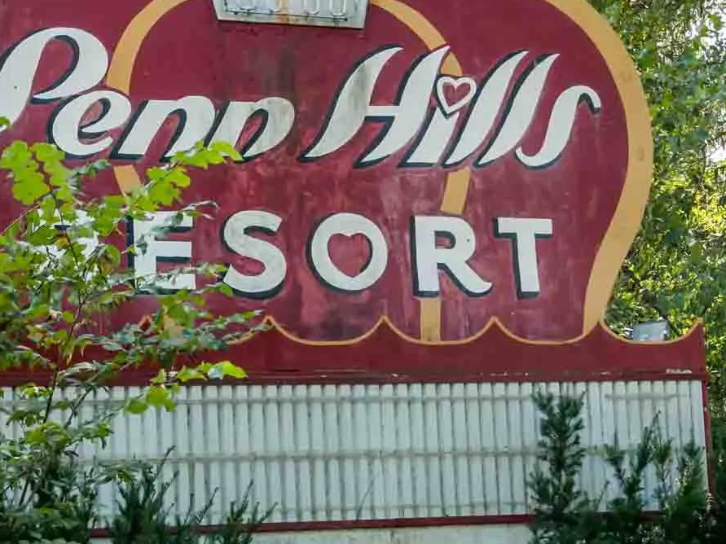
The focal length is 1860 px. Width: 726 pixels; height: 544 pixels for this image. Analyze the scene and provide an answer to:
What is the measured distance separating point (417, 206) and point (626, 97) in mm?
1738

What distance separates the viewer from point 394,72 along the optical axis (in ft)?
40.3

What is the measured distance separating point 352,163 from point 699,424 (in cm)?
280

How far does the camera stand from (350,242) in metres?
12.0

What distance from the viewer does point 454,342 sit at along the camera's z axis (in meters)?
11.2

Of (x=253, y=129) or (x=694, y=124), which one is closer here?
(x=253, y=129)

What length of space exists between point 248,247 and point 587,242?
2294 mm

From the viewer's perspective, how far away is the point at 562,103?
12.6 m

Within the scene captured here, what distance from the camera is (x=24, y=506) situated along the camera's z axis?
854 cm

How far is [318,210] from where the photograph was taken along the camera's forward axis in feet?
39.3

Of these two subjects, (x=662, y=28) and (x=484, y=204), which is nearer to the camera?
(x=484, y=204)

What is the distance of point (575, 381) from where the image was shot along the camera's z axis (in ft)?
37.0

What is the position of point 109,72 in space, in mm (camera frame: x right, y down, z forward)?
(-1584, -1249, 11771)

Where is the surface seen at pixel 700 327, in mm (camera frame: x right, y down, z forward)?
(2142, 354, 11693)

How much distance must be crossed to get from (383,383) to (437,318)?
1041 millimetres

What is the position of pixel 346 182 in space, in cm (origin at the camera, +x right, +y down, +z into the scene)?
(-10, -58, 1205)

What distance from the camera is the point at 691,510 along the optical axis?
10.3m

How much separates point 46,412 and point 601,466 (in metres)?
4.10

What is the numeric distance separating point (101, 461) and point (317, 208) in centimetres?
326

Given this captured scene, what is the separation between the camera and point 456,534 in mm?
11005
